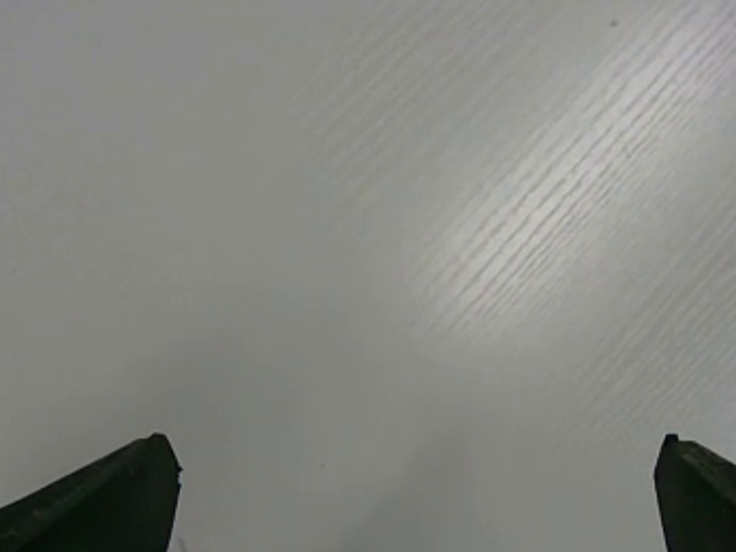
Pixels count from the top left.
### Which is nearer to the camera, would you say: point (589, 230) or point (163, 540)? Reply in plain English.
Point (163, 540), I think.

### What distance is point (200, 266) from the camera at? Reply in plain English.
Looks like 29.9 cm.

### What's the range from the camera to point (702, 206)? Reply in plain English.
I'd estimate 29.8 cm.

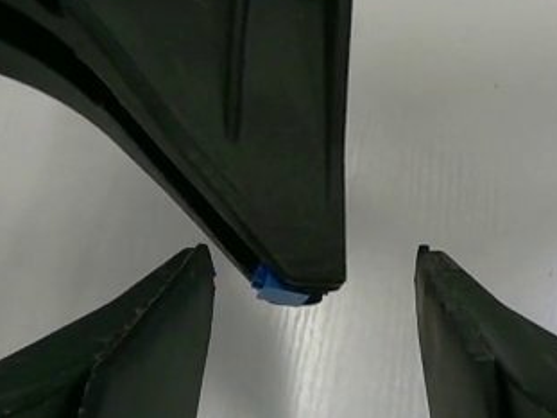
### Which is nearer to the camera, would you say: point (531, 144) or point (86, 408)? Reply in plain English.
Point (86, 408), I think.

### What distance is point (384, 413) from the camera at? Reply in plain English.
Looks like 34.1 cm.

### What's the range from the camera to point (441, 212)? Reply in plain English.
I'd estimate 38.1 cm.

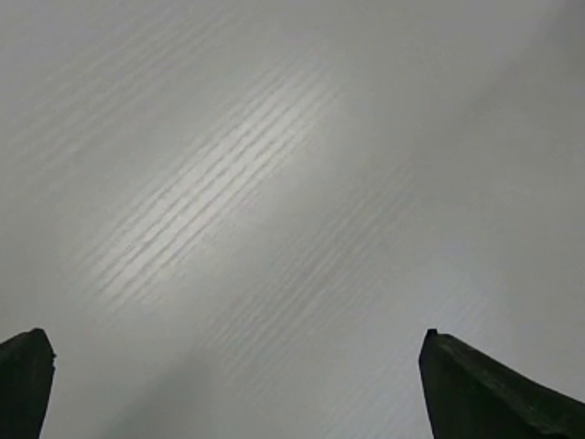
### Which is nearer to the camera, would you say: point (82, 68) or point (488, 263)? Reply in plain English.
Point (82, 68), I think.

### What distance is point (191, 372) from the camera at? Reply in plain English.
Looks like 26.5 cm.

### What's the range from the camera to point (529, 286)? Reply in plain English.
I'd estimate 33.9 cm.

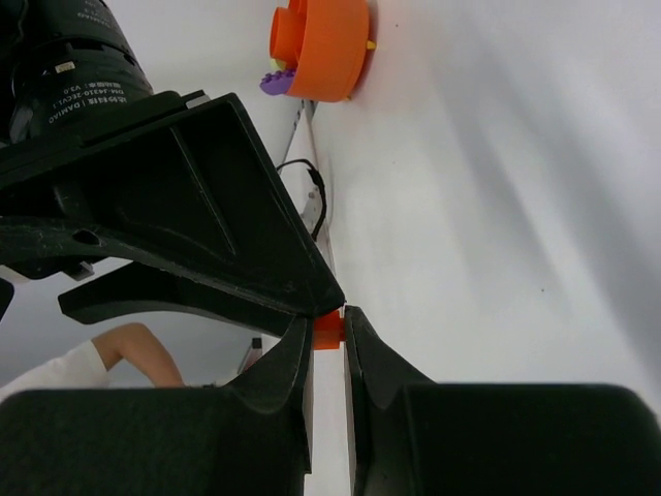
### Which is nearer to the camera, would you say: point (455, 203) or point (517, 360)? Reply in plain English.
Point (517, 360), I think.

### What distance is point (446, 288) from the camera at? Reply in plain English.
Looks like 35.2 cm.

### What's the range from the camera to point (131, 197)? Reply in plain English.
I'd estimate 13.9 cm.

